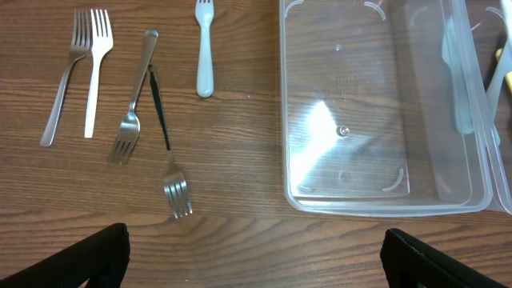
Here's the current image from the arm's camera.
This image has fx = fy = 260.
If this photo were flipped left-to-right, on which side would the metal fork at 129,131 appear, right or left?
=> right
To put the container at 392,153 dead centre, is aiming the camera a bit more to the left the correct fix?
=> no
